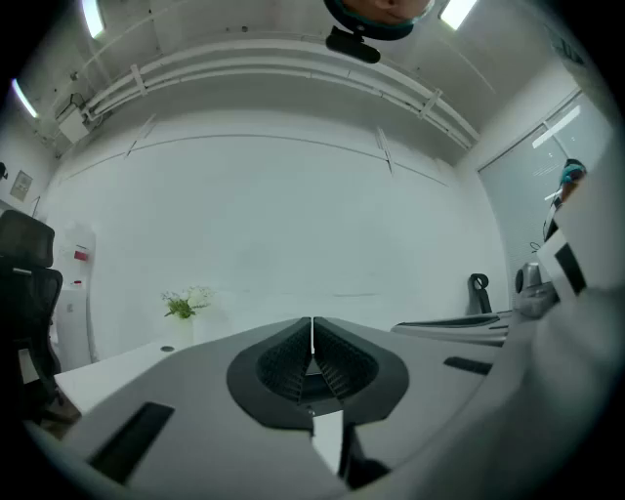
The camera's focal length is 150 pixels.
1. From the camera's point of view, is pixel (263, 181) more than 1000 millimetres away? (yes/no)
no
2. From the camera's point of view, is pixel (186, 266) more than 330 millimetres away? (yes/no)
yes
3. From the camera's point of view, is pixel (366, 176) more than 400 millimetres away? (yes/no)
yes
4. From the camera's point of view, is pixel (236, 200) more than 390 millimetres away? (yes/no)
yes
